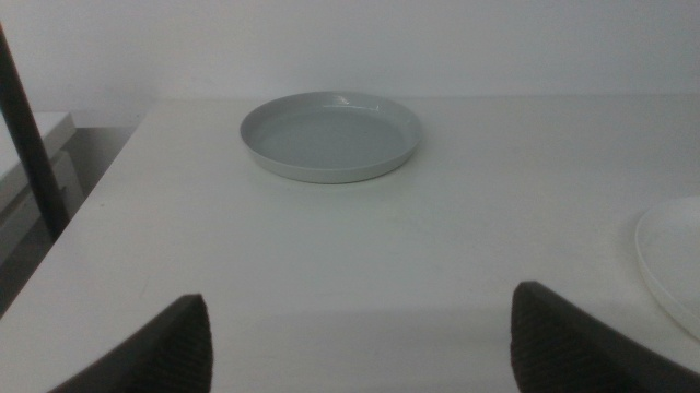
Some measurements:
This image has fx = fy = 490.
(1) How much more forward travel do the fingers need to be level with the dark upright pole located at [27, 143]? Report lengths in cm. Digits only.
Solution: 26.1
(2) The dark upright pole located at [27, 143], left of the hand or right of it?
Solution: left
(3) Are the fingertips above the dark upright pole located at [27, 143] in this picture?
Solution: no
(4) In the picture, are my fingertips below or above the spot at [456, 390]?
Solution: above
